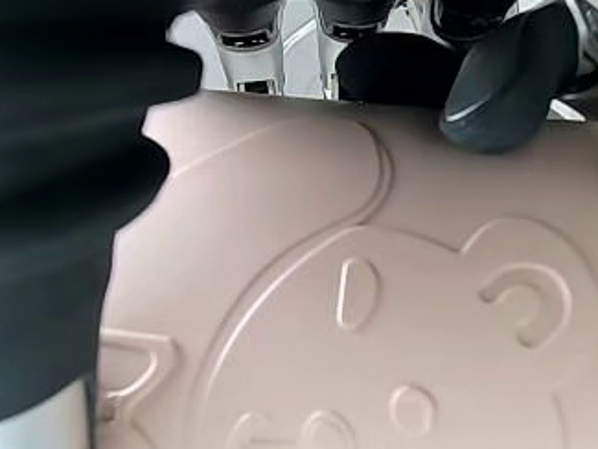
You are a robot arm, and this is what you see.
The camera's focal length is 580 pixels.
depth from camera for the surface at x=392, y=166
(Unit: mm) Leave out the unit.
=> 89
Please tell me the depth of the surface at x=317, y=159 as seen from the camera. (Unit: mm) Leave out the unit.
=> 91
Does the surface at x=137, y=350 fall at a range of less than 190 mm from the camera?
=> Yes.
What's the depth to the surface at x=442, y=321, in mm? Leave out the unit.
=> 82
